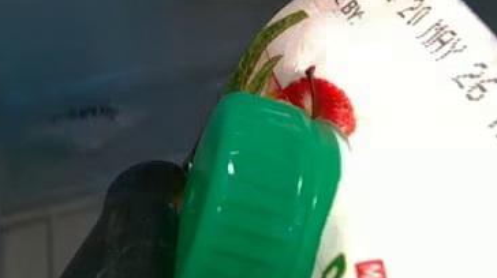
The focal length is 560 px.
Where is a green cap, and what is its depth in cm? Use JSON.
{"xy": [265, 166], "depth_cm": 6.2}
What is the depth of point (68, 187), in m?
0.307
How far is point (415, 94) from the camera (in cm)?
6.6
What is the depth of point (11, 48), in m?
0.376
